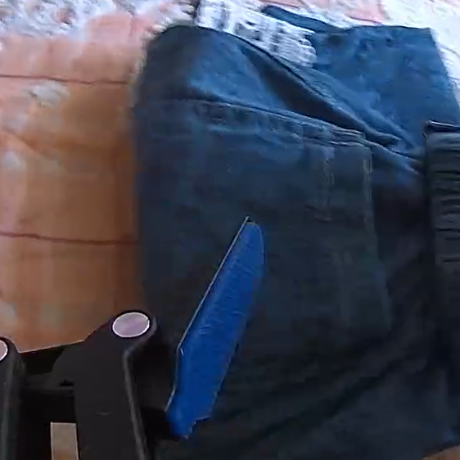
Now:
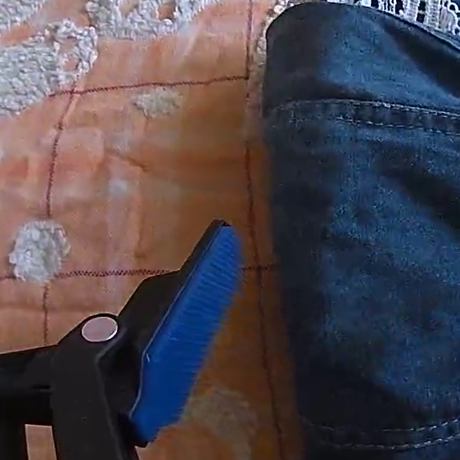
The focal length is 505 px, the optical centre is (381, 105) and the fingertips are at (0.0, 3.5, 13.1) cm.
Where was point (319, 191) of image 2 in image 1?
[170, 170]
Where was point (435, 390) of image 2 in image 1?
[258, 340]
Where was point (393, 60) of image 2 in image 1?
[243, 75]
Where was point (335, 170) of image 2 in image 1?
[184, 154]
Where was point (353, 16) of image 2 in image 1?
[216, 39]
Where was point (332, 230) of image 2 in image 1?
[178, 203]
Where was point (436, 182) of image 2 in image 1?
[266, 163]
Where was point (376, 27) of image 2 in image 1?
[235, 49]
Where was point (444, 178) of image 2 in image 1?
[272, 160]
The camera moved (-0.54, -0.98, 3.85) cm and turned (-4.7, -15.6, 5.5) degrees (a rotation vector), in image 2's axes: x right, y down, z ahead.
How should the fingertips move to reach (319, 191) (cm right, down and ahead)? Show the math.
In image 1: (170, 170)
Lens distortion: too large to triangulate
Estimated depth ~ 14.5 cm
Right of the camera = (x - centre x) * depth / focal length = (319 - 381) * 14.5 / 505 = -1.8 cm
Down from the camera = (y - centre y) * depth / focal length = (191 - 105) * 14.5 / 505 = 2.5 cm
From the fingertips = (right, down, depth) - fingertips = (-1.8, 2.5, 14.5) - (0.0, 3.5, 13.1) = (-1.8, -1.0, 1.4) cm
Between the fingers? no
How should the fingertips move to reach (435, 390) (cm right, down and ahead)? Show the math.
In image 1: (258, 340)
Lens distortion: noticeable, but triangulation still works here
Without the rotation = (258, 340) rotated by (4.7, 15.6, -5.5) degrees = (419, 290)
Shift in y = 290 - 390 = -100 px
Pixels from centre = 290 - 105 = 185 px
Depth = (focal length * move down - pixels from centre * move ahead) / shift = (505 * (-0.98) - 185 * 3.85) / (-100) = (-494.9 - 712.25) / (-100) = -1207.15 / (-100) = 12.1 cm
Right of the camera ~ 1.5 cm
Down from the camera ~ 7.7 cm
From the fingertips = (right, down, depth) - fingertips = (1.5, 7.7, 12.1) - (0.0, 3.5, 13.1) = (1.5, 4.2, -1.0) cm
Between the fingers? no
